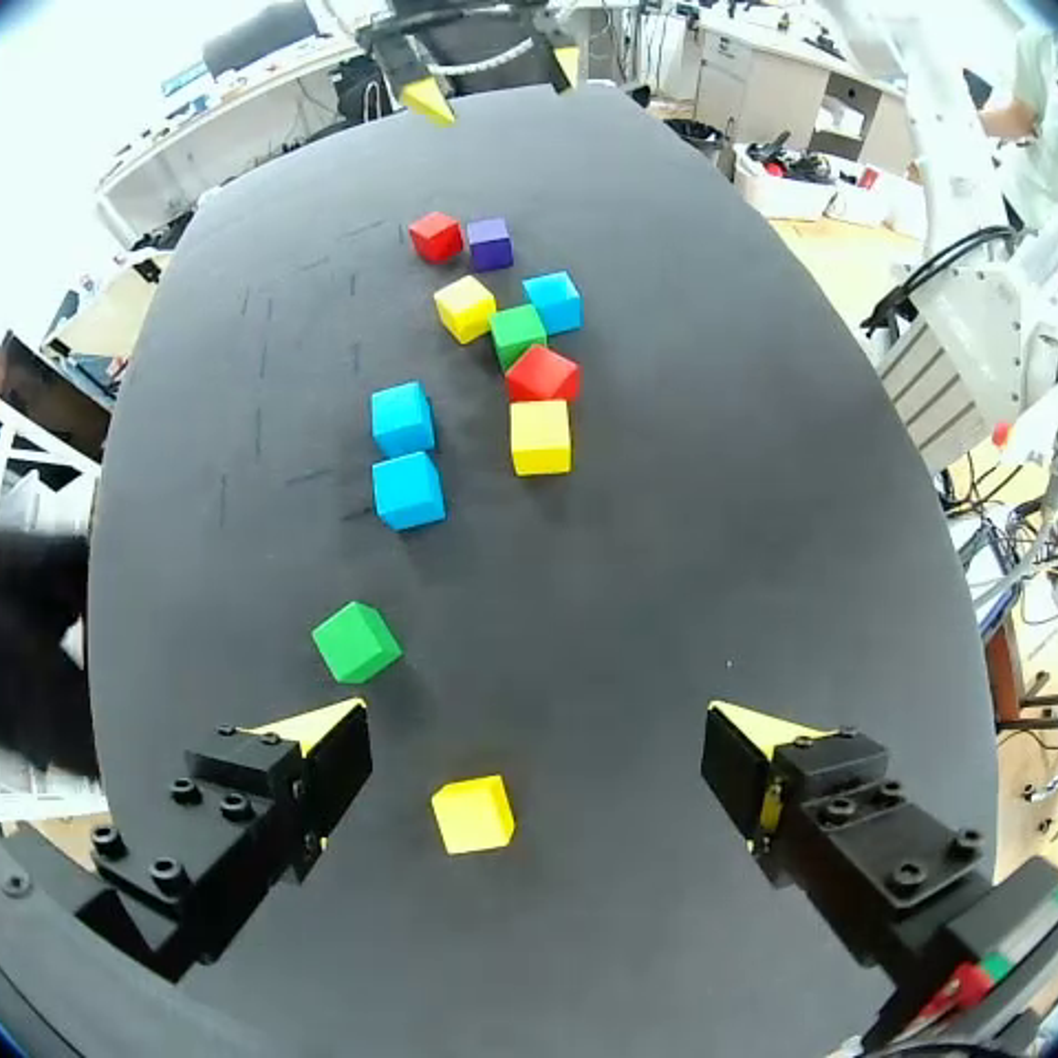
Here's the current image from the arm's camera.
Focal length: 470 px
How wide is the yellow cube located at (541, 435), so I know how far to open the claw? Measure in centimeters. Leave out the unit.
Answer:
3.0
